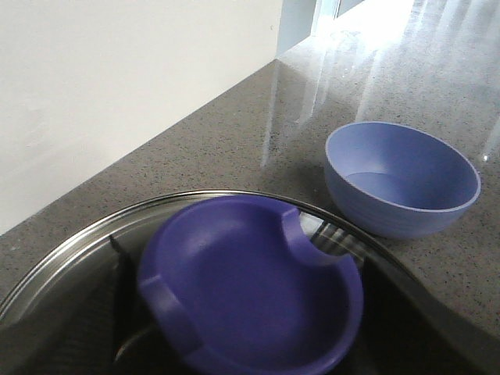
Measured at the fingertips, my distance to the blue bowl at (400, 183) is 38 centimetres.
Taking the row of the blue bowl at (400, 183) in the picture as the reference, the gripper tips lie below it.
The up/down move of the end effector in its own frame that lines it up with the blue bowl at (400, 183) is 10 centimetres down.
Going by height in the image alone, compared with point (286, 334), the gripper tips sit higher.
